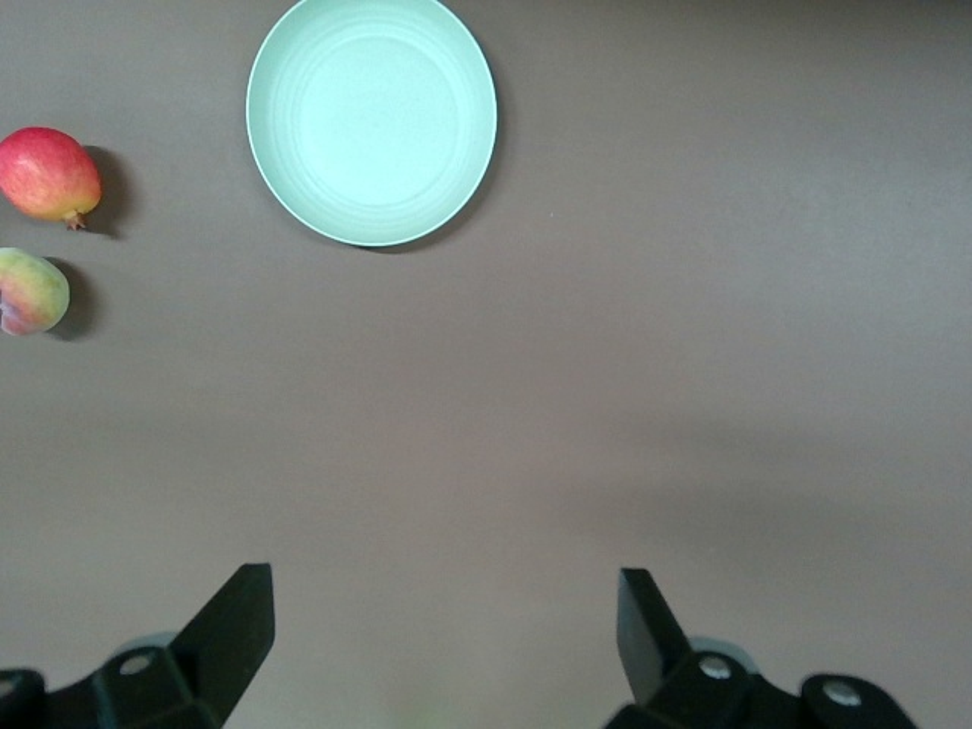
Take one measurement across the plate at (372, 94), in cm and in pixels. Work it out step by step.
Real size ≈ 22.8 cm
Edge pixels: (246, 123), (495, 123)
Apparent size = 495 − 246 = 249 px
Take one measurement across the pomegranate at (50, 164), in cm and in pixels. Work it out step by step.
Real size ≈ 7.8 cm
Edge pixels: (50, 129), (50, 219)
Apparent size = 219 − 129 = 90 px
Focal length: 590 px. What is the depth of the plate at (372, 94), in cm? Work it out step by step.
Depth = focal length × real size / apparent size = 590 × 22.8 / 249 = 54.0 cm
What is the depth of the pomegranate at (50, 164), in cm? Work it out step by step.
Depth = focal length × real size / apparent size = 590 × 7.8 / 90 = 51.1 cm
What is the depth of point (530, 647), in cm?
63.5
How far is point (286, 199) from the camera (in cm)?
54.7
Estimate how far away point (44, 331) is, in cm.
60.0
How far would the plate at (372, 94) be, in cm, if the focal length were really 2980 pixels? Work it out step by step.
Depth = focal length × real size / apparent size = 2980 × 22.8 / 249 = 272.9 cm
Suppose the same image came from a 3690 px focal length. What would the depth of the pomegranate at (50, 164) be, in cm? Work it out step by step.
Depth = focal length × real size / apparent size = 3690 × 7.8 / 90 = 319.8 cm
